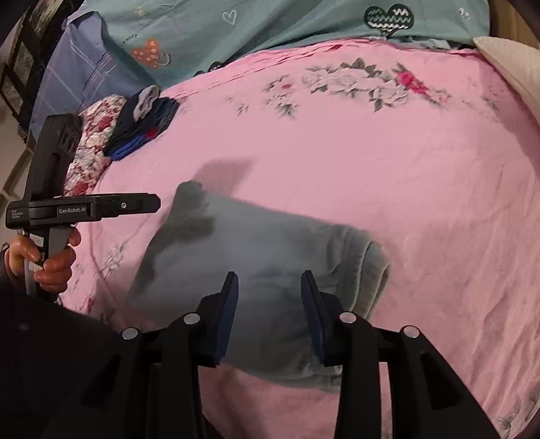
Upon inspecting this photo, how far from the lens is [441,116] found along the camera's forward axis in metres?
0.22

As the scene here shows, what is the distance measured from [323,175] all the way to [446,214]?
0.14m

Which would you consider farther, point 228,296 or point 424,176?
point 424,176

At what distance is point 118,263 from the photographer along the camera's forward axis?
0.30 metres

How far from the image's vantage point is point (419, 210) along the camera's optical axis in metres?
0.18

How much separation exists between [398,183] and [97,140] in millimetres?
868

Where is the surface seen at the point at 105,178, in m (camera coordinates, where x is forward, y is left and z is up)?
(0.563, 0.549, 0.140)

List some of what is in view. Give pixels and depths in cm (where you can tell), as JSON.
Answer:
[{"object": "teal quilt", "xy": [274, 20]}, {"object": "floral pillow", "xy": [94, 144], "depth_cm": 55.1}, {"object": "pants", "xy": [267, 260], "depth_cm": 17.6}]

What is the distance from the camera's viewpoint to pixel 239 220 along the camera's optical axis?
0.675ft

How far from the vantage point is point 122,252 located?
1.018ft

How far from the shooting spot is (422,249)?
0.517ft

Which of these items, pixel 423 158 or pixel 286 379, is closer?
pixel 286 379

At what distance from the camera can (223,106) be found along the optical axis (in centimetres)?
42.8

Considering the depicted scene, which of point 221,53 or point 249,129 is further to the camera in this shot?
point 221,53

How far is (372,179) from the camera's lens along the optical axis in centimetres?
21.3

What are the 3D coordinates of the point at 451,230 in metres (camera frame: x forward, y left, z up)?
(0.153, -0.172, -0.009)

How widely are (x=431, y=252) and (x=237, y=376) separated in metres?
0.20

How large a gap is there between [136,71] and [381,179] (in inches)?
34.90
